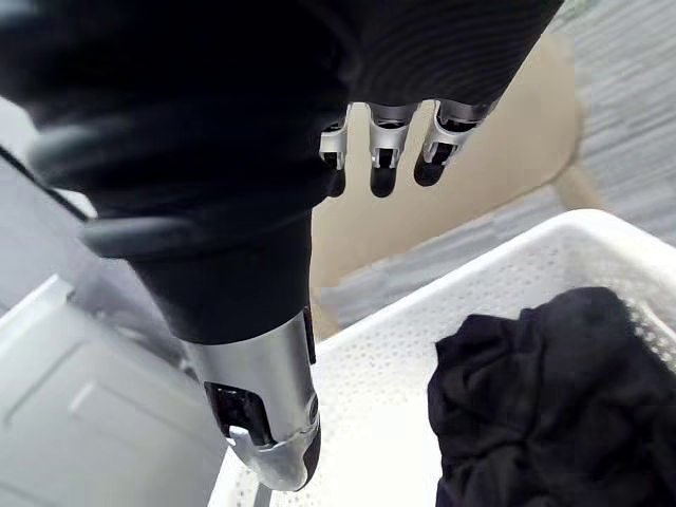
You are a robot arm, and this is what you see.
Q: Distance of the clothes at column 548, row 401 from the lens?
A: 226 mm
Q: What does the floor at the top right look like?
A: Grey with a wood-like grain
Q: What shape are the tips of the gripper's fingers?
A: Rounded
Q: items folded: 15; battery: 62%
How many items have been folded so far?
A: 15 items
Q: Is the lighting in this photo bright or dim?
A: The lighting is bright, with some pale areas looking washed out.
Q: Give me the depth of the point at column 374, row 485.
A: 329 mm
